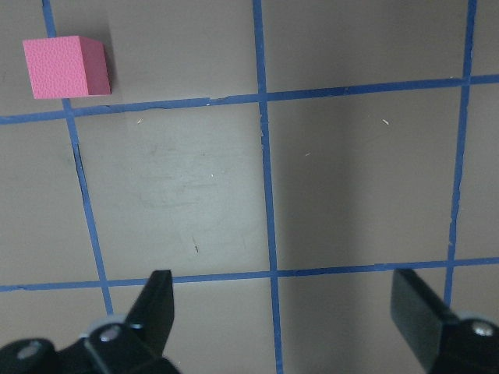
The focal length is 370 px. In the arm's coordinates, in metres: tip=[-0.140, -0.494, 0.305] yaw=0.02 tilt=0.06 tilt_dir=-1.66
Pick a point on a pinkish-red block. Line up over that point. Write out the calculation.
Pinkish-red block: pixel (66, 65)
Where the gripper would land: (272, 154)
Gap right in the picture ≈ -0.208 m
Gap up in the picture ≈ 0.105 m
Picture right, in the arm's axes = (cos(yaw), sin(yaw)) = (cos(0.02), sin(0.02)) = (1.000, 0.020)
Picture up, in the arm's axes = (-sin(yaw), cos(yaw)) = (-0.020, 1.000)
Move = gap right × picture right + gap up × picture up = -0.208 × (1.000, 0.020) + 0.105 × (-0.020, 1.000) = (-0.210, 0.101) m
New position = tip + move = (-0.140, -0.494) + (-0.210, 0.101) = (-0.350, -0.393) m
Distance to move = √((-0.210)² + 0.101²) = 0.233 m
Lined up before the move (within 0.02 m)? 0.233 ≥ 0.02, so no
